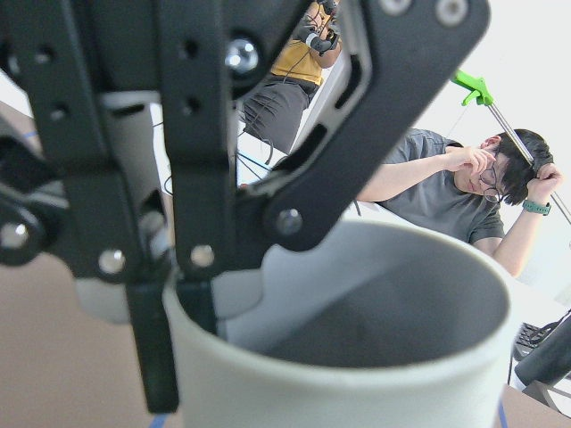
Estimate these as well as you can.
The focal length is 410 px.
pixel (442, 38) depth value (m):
0.072
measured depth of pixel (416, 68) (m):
0.074
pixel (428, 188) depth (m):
1.282
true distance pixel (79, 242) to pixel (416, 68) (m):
0.078
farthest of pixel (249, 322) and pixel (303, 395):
pixel (249, 322)
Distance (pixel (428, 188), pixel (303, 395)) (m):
1.291
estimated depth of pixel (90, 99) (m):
0.079
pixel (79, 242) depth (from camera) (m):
0.091
